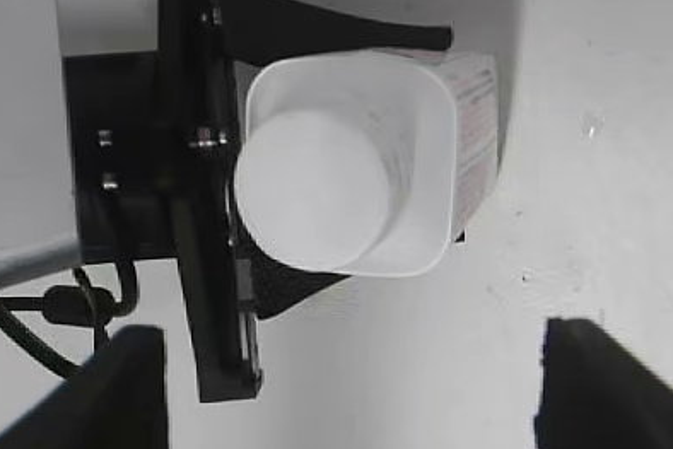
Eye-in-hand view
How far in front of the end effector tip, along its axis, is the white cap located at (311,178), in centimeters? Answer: 7.2cm.
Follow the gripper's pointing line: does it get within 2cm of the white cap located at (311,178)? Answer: Yep.
